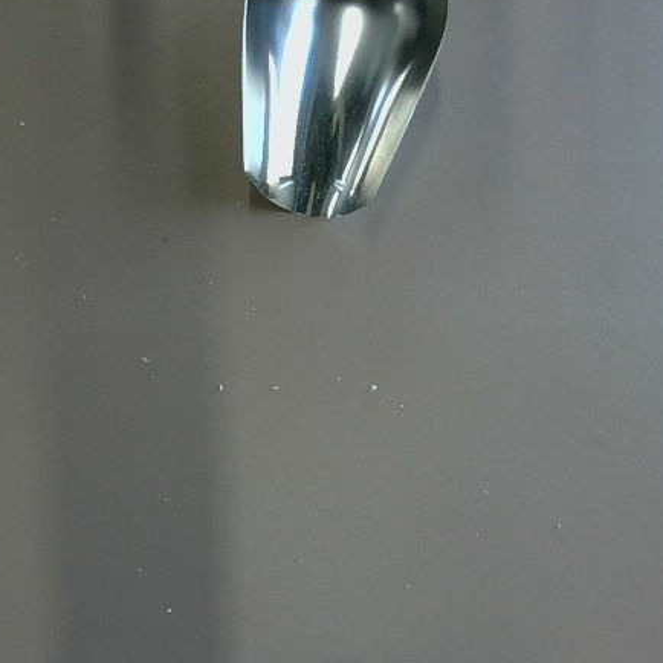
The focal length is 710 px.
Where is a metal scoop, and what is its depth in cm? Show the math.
Pixel: (346, 5)
Edge pixels: (243, 73), (428, 73)
Apparent size = 428 − 243 = 185 px
Actual size ≈ 9.0 cm
Distance from the camera = focal length × actual size / apparent size = 710 × 9.0 / 185 = 34.5 cm
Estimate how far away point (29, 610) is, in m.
0.373
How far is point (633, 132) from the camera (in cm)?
37.2
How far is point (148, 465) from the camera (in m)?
0.373
